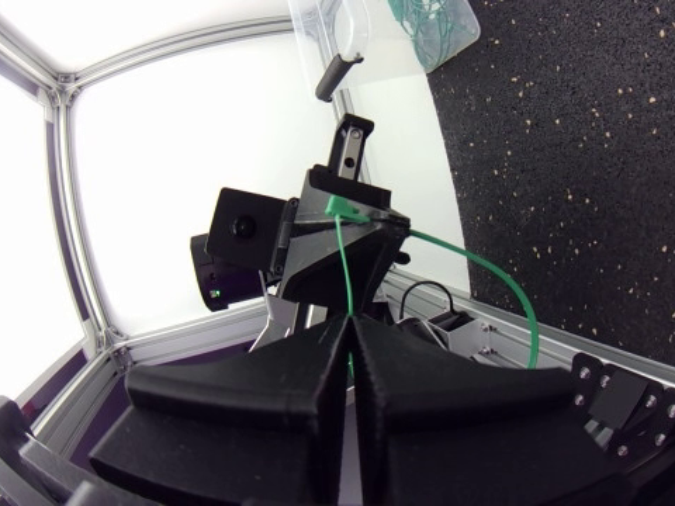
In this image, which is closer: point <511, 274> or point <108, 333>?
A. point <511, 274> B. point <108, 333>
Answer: A.
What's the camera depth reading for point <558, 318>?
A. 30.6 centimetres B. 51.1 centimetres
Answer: A.
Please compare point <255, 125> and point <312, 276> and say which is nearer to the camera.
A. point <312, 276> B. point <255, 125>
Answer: A.
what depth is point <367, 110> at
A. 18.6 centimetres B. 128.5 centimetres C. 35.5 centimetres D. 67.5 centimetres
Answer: D.
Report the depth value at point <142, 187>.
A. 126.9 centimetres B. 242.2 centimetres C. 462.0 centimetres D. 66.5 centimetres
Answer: D.
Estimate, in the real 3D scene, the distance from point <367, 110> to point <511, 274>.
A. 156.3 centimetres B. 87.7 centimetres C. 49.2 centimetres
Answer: C.
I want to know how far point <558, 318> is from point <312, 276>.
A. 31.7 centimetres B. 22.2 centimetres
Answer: A.
